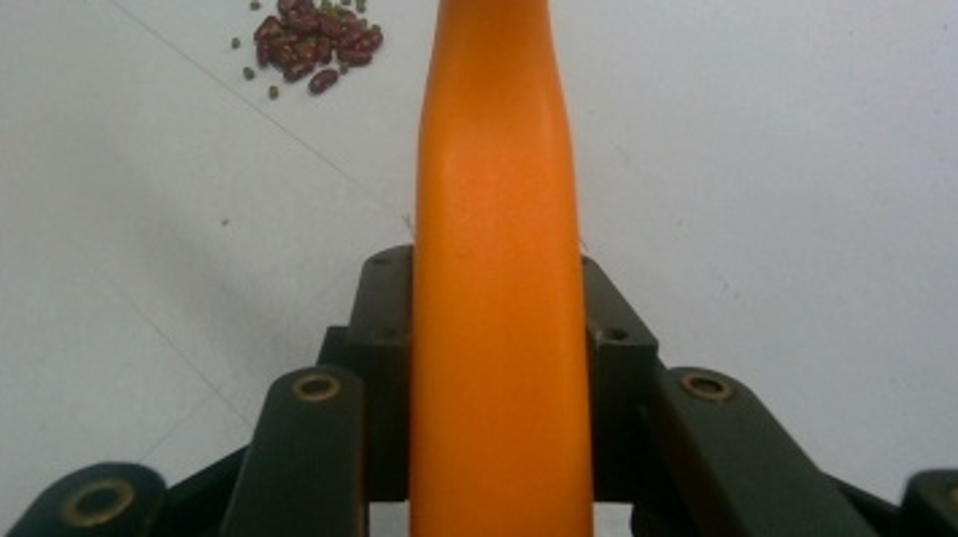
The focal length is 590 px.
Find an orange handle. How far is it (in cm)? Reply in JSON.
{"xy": [500, 416], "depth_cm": 7.1}
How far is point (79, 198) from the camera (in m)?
0.23
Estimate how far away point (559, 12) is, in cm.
29.1
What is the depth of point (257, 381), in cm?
19.7
